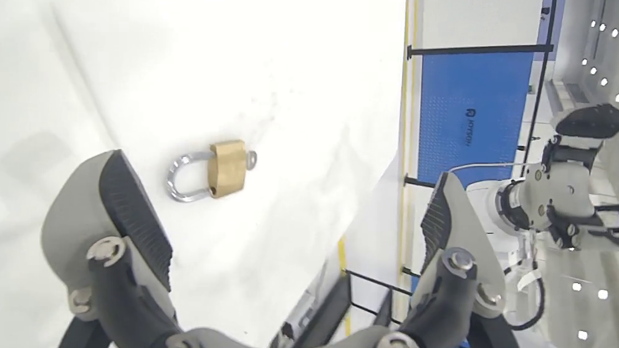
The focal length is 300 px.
1. i need the depth for the small brass padlock @ (229, 160)
It's 24.8 cm away.
2. Give me the width of the small brass padlock @ (229, 160), please.
The small brass padlock @ (229, 160): about 3.9 cm.
